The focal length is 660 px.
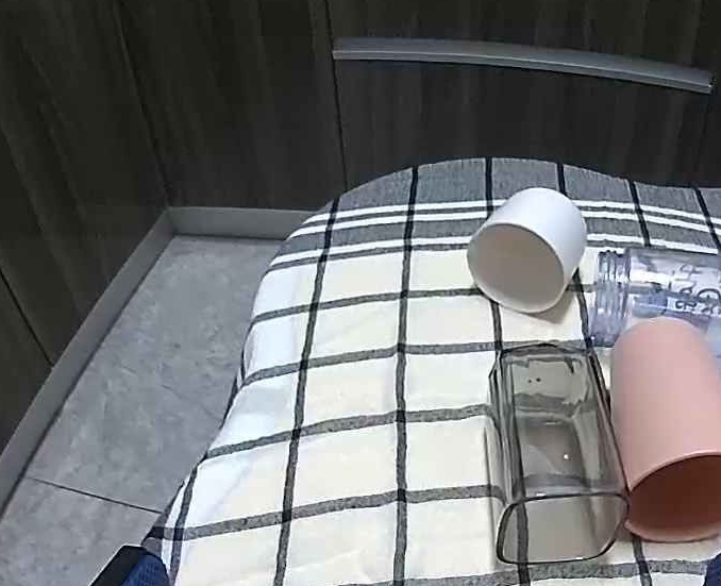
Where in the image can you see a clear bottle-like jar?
[694,305]

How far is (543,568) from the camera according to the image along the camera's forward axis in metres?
0.29

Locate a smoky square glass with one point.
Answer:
[553,452]

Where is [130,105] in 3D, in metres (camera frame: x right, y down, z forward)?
(-0.432, -0.353, 1.133)

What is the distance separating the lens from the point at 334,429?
1.213 ft

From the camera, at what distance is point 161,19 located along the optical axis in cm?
103.8

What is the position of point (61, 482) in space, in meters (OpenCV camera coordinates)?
(-0.492, 0.290, 0.949)

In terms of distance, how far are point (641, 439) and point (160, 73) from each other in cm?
108.4

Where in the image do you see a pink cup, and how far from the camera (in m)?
[680,430], 0.265 m

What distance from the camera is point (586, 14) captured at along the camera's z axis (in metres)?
0.86

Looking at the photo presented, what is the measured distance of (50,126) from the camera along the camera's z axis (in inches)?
36.68

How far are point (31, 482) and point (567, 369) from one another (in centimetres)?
95.3

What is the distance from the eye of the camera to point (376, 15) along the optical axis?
95.6cm

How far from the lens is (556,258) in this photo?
0.39m

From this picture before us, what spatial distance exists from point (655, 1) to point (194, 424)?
3.146 ft

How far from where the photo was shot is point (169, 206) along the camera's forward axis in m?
1.32

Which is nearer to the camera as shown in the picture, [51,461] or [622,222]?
[622,222]

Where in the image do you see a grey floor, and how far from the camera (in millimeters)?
(104, 420), 1037 millimeters

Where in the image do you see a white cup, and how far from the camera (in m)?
(527, 262), 0.404 m

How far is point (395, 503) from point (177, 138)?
3.398 feet

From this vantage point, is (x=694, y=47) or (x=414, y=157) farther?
(x=414, y=157)

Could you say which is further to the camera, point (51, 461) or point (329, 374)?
point (51, 461)
